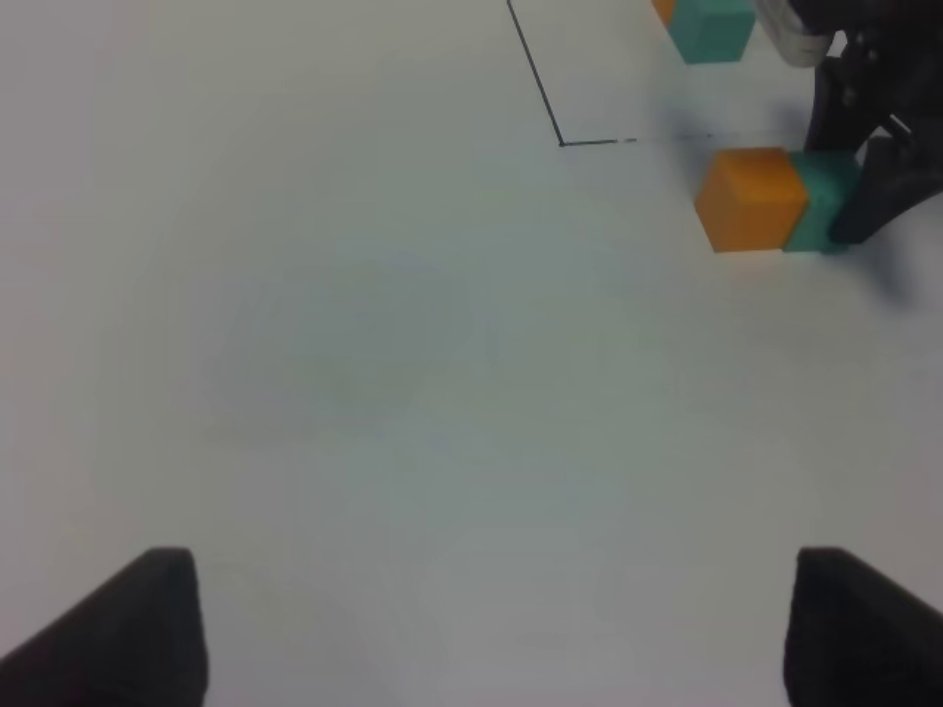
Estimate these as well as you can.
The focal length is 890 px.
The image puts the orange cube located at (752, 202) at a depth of 46.8 centimetres.
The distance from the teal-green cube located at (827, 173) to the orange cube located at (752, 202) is 4.6 centimetres.
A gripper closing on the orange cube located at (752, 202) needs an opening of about 6.2 centimetres.
